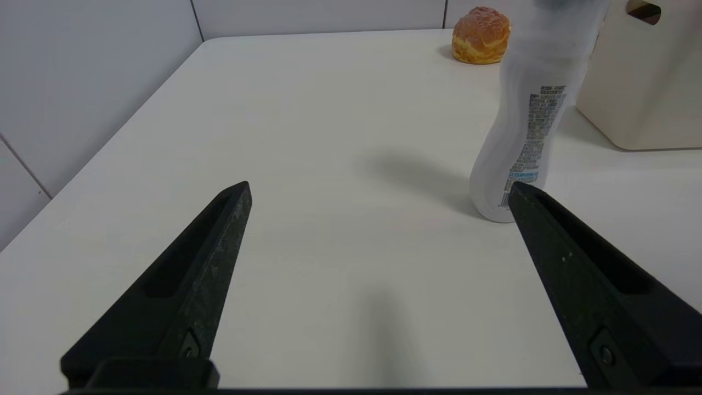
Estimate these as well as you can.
Q: From the camera's point of view, how much farther is the point at <367, 145> than the point at <43, 351>?
[A] 3.2 inches
[B] 5.2 inches
A: B
Q: From the camera's point of view, how much farther is the point at <422, 62> than the point at <205, 185>?
[A] 12.1 inches
[B] 7.0 inches
A: B
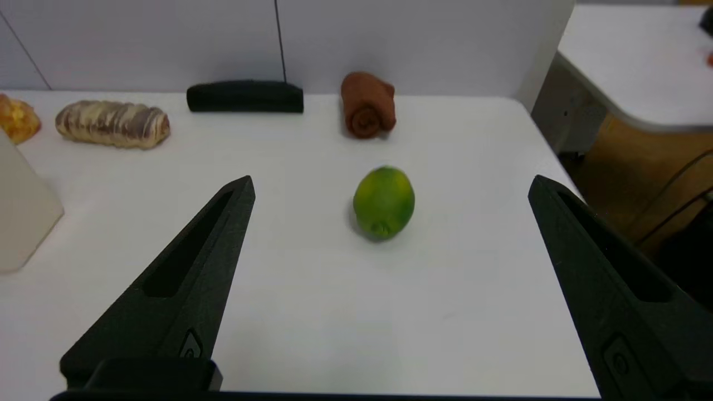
Q: From the camera's point of view, how much farther is the point at <190, 43> than the point at <30, 343>?
[A] 6.6 inches
[B] 9.9 inches
A: B
Q: From the camera's point of view, how much farther is the point at <648, 223> than the towel near <369, 104>?
[A] 74.2 inches
[B] 39.8 inches
[C] 21.4 inches
A: B
